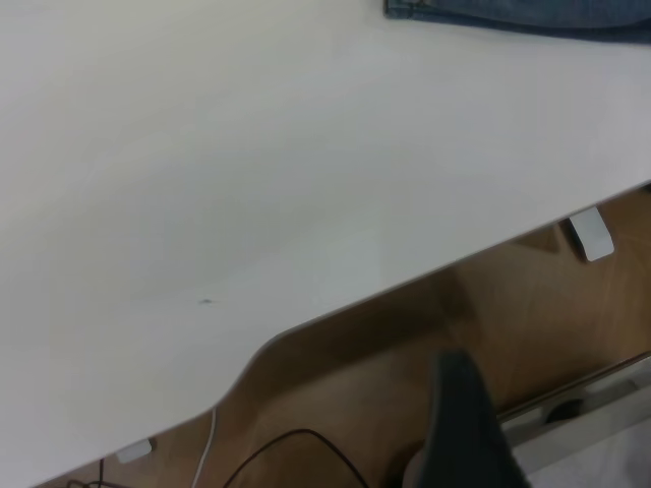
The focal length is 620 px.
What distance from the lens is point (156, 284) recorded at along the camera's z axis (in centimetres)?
37.0

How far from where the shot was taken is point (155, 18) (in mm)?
438

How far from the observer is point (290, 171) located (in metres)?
0.400

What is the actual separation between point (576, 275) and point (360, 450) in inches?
19.35

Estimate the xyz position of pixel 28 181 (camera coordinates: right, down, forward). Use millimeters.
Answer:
(-191, -44, 397)

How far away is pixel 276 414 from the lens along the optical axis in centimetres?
106.8

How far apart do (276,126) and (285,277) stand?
0.345 feet

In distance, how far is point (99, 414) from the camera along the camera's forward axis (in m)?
0.346

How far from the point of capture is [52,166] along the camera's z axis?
1.310 feet

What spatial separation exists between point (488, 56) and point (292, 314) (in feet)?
0.721

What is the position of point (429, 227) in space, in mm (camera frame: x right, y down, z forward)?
(59, -15, 381)

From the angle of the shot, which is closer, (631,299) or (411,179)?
(411,179)

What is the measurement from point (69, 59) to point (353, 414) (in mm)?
791

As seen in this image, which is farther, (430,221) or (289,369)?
(289,369)

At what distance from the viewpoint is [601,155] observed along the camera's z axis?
0.395 metres

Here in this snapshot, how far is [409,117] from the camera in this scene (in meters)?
0.410

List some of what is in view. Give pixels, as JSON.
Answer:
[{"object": "black cable", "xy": [301, 431]}, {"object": "pants", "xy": [519, 13]}]
